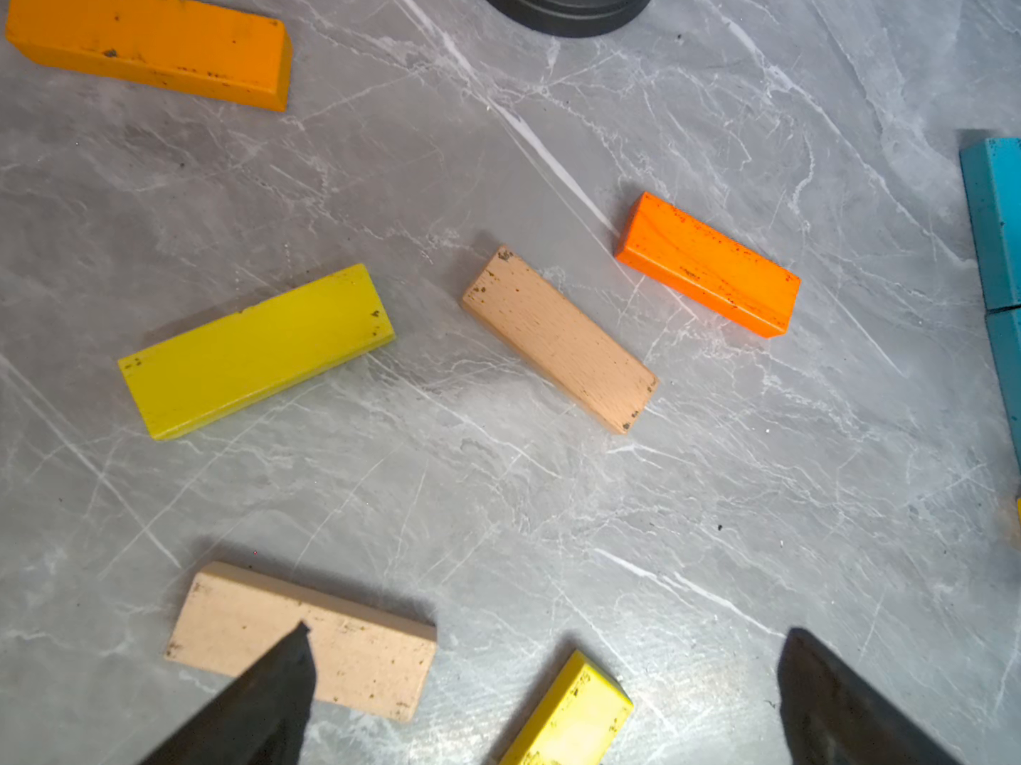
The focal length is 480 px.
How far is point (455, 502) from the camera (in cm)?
20.3
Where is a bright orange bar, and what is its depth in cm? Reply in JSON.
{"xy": [672, 247], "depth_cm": 21.9}
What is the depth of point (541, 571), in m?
0.209
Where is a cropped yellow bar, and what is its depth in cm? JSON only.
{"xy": [274, 345], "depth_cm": 17.8}
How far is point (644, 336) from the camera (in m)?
0.228
